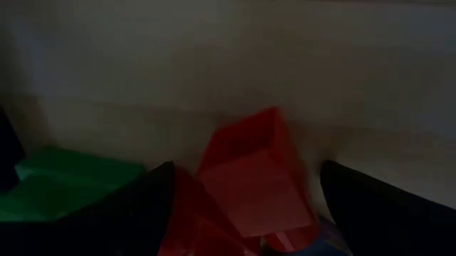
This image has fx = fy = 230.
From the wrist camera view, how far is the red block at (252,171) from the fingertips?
Around 3.0 centimetres to the red block at (252,171).
